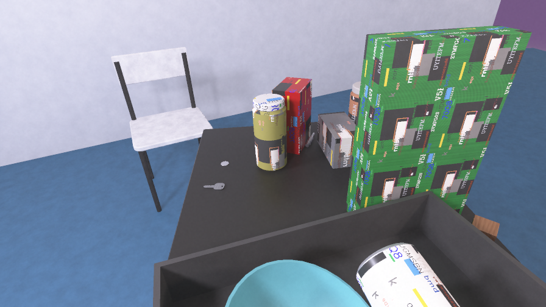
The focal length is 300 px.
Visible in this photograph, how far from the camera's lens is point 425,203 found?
45.5 centimetres

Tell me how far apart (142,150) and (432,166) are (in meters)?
1.478

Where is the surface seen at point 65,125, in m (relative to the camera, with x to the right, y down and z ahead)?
(-1.671, -0.228, 2.402)

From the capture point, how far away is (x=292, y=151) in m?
0.698

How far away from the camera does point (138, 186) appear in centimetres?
204.6

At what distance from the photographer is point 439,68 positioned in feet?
1.185

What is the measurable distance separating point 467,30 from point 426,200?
0.237m

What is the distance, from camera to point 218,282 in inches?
15.69

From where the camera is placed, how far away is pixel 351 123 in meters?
0.656

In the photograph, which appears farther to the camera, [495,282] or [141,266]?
[141,266]

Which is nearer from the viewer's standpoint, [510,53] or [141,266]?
[510,53]

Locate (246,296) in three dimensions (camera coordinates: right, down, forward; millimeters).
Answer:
(-28, 149, 310)

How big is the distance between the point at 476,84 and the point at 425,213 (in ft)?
0.655

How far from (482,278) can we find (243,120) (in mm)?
2606

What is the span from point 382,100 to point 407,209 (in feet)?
0.588

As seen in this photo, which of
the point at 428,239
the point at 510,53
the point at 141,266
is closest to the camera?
the point at 510,53

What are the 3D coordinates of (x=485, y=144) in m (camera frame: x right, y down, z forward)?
(0.309, -0.013, 0.433)

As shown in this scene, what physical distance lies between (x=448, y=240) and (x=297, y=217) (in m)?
0.229

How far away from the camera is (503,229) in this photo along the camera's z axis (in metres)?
1.599

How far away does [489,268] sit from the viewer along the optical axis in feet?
1.218

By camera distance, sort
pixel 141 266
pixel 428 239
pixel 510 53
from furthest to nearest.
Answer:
pixel 141 266, pixel 428 239, pixel 510 53

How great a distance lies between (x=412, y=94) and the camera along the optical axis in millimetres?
374

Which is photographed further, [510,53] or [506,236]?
[506,236]
